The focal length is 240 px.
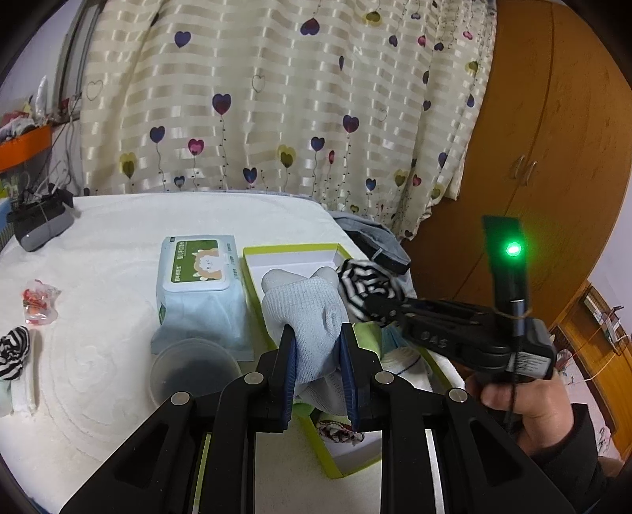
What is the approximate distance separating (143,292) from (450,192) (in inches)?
41.51

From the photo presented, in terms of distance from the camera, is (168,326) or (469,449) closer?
(469,449)

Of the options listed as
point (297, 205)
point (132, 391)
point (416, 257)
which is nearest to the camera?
point (132, 391)

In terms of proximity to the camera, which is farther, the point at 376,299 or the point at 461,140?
the point at 461,140

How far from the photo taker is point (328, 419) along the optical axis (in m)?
0.154

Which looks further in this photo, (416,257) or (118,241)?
(416,257)

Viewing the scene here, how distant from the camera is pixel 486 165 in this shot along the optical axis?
2.324ft

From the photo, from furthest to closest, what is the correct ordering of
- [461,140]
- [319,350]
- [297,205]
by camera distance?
[461,140] → [297,205] → [319,350]

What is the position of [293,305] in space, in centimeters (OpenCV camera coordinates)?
(-1.1, 1.8, 11.7)

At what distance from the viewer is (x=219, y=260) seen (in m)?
0.229

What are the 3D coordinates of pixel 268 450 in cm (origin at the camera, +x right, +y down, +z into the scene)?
(-3.9, 15.0, 15.8)

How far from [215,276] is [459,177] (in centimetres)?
99.7

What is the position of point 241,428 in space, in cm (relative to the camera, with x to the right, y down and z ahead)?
(-2.0, 4.4, 5.4)

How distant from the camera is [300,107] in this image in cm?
59.5

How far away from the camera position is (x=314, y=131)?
64.6cm

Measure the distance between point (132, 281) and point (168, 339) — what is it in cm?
14.7

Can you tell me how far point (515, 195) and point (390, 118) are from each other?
53.2 centimetres

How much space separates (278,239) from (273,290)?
0.294 m

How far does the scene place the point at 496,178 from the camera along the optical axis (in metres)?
0.684

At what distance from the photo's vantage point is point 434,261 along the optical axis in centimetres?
99.7

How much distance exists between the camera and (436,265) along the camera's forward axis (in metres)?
0.988

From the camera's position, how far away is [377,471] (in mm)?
156

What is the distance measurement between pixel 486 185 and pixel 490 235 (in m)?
0.865
